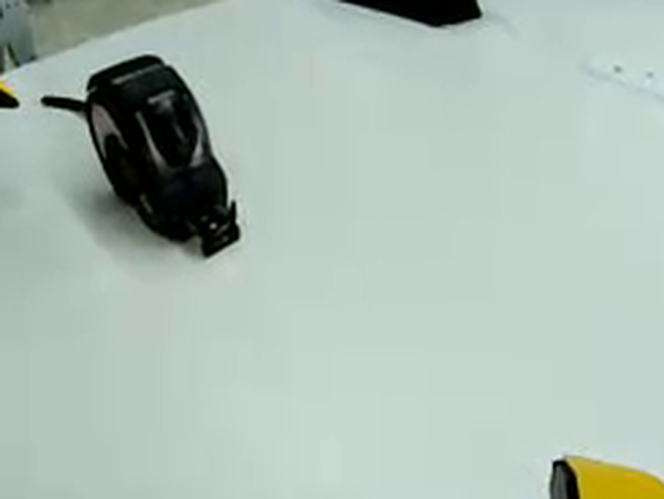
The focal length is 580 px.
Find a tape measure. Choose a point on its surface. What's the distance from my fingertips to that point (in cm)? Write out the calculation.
Where the fingertips would meet: at (273, 442), depth ≈ 12.5 cm
Tape measure: at (161, 142), depth ≈ 27.8 cm
Ahead = object depth - fingertip depth = 27.8 - 12.5 = 15.3 cm
Right of the fingertips ≈ -5.0 cm
Down from the fingertips ≈ -8.0 cm
Straight-line distance = √(ahead² + right² + down²) = √(15.3² + (-5.0)² + (-8.0)²) = 18.0 cm
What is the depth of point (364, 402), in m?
0.205
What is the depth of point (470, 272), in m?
0.258
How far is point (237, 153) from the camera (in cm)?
37.1
